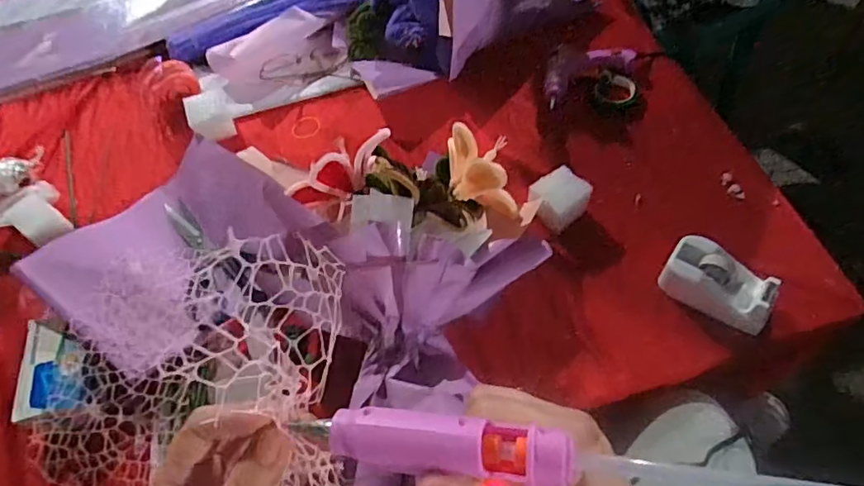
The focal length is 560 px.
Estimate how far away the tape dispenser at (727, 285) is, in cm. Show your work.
Edges: (669, 257), (772, 309)
Physical span: about 11.3 cm
Span in pixels = sqrt((772 - 669)^2 + (309 - 257)^2) = 115 px
Distance = focal length * physical span / span in pixels = 560 * 11.3 / 115 = 55.0 cm
